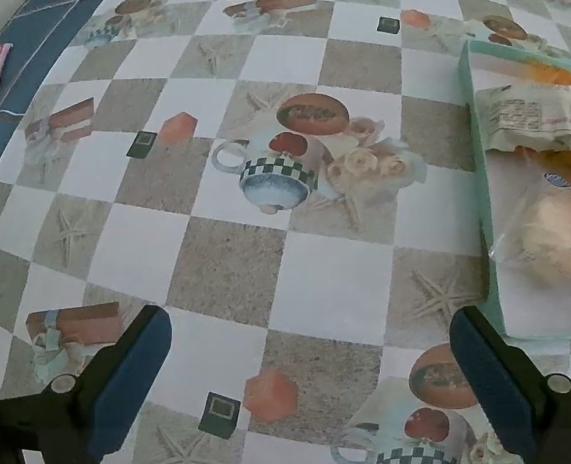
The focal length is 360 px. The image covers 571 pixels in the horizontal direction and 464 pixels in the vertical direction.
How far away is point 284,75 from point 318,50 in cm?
4.1

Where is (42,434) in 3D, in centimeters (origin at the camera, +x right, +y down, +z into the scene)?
(-5.1, 4.3, 5.2)

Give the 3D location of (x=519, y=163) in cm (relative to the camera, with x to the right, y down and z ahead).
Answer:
(16.7, -4.7, 21.3)

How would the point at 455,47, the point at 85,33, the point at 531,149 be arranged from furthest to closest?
the point at 85,33, the point at 455,47, the point at 531,149

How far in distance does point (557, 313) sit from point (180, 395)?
0.780 feet

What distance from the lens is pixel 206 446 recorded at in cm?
17.3

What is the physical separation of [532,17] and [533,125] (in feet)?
0.74

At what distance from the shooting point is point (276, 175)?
232 mm

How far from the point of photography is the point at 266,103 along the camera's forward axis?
256 mm

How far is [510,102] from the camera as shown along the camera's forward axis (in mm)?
199

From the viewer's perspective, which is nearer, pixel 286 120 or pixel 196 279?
pixel 196 279

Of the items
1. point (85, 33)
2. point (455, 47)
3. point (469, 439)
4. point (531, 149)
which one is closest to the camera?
point (469, 439)

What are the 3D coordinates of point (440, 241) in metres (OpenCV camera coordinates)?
(0.095, 0.007, 0.205)

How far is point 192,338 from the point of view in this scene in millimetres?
200

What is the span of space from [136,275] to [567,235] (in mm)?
259

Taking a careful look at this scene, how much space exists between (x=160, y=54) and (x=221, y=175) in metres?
0.16

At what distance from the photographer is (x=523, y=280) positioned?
18.7 centimetres

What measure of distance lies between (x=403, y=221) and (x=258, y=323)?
0.11 metres

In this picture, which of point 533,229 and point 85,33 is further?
point 85,33

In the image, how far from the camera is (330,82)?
10.18 inches

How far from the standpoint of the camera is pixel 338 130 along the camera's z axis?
24.1 centimetres

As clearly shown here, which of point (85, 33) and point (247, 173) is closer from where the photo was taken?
point (247, 173)

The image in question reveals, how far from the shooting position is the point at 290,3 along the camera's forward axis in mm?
303
